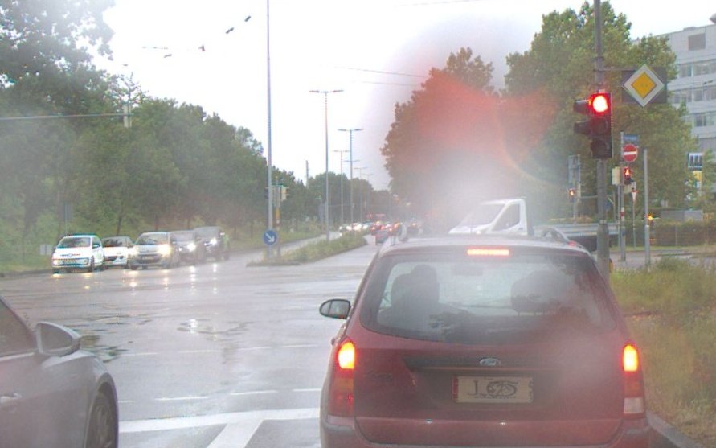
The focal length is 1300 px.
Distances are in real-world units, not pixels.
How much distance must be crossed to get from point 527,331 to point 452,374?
15.9 inches

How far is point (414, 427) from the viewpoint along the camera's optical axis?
607 centimetres

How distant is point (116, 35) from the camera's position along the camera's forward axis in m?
66.6

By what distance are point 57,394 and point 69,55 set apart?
2459 inches

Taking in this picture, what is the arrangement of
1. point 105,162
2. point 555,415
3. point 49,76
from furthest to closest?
1. point 105,162
2. point 49,76
3. point 555,415

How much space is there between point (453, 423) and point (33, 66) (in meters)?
65.2

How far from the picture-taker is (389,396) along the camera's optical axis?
6.07 m

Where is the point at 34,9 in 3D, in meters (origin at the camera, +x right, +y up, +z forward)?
(-16.91, 10.68, 69.10)

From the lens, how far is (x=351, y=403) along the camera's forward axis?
20.3 feet

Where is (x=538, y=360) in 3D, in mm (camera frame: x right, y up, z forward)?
(835, -606, 5985)

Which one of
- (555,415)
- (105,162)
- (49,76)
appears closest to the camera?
(555,415)

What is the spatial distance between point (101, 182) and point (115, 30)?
1220 cm

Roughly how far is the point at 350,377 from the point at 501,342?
728mm

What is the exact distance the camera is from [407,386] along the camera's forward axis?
239 inches

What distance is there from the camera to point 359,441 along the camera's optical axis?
606 cm

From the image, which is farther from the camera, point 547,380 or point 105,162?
point 105,162

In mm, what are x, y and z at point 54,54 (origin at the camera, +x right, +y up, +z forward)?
(-14834, 7893, 64600)

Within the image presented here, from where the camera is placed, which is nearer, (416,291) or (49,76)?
(416,291)

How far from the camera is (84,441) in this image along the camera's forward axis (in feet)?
20.1

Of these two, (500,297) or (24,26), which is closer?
(500,297)

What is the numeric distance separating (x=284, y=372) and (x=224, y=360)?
0.28 metres

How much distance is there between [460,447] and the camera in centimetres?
603

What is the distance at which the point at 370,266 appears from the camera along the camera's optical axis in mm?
6160
